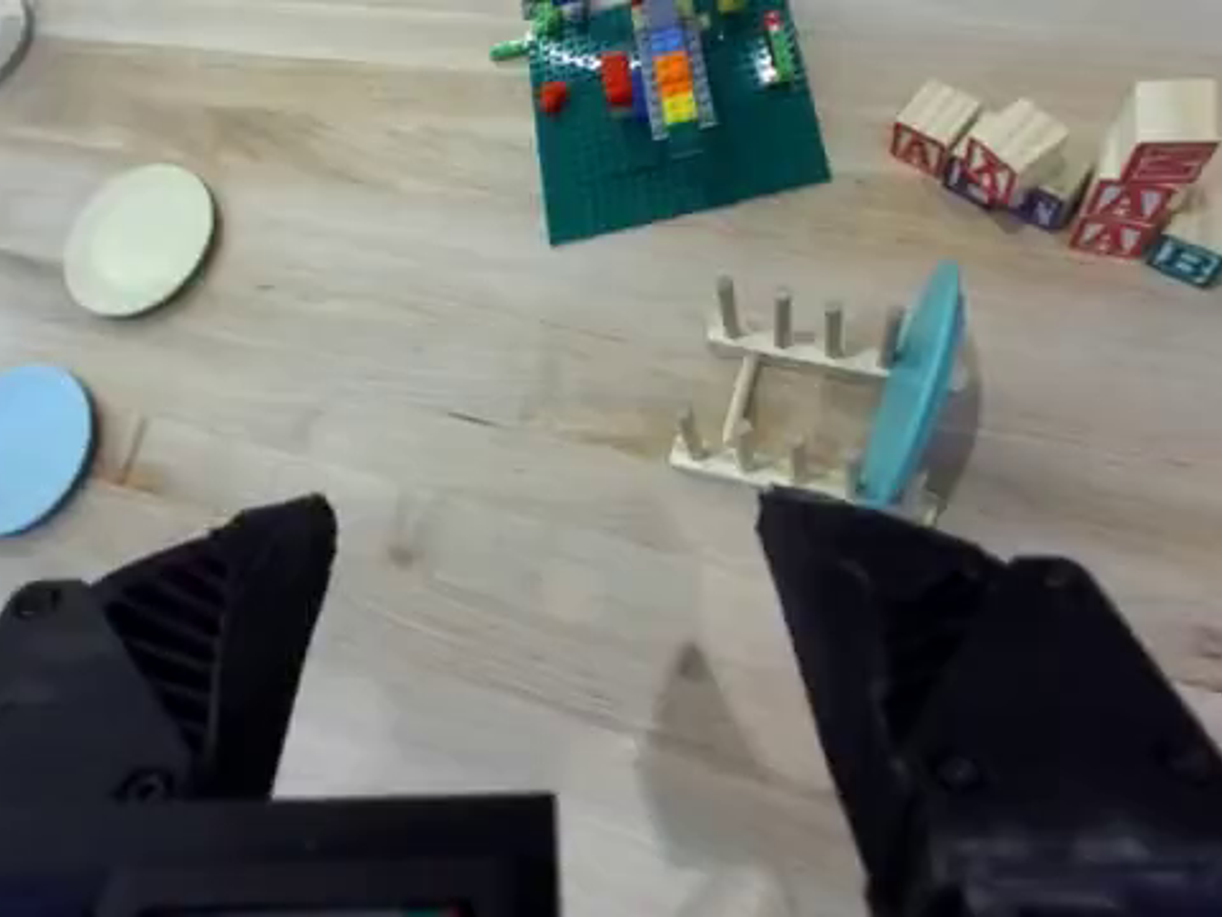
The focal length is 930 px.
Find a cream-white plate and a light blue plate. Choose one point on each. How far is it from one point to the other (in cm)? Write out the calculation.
Cream-white plate: at (143, 240), depth ~ 62.8 cm
Light blue plate: at (19, 447), depth ~ 59.8 cm
Difference across the image ~ 15.5 cm
Depth difference = 62.8 - 59.8 = 3.0 cm
Distance = sqrt(difference across the image**2 + depth difference**2) = sqrt(15.5**2 + 3.0**2) = 15.8 cm
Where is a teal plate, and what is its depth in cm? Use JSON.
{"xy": [915, 383], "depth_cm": 36.6}
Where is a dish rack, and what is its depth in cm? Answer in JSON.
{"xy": [785, 383], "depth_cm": 47.7}
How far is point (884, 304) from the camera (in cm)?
47.7
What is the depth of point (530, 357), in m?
0.523
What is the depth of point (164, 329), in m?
0.603
